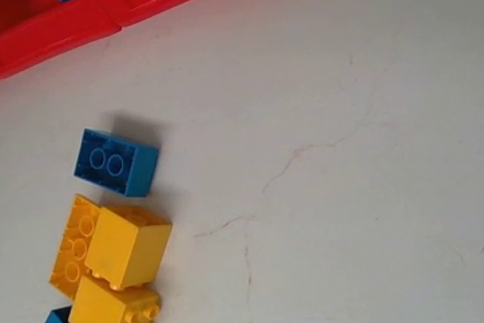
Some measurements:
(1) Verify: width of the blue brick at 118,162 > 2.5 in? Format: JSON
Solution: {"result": false}
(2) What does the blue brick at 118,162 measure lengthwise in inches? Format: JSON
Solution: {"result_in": 2.1}
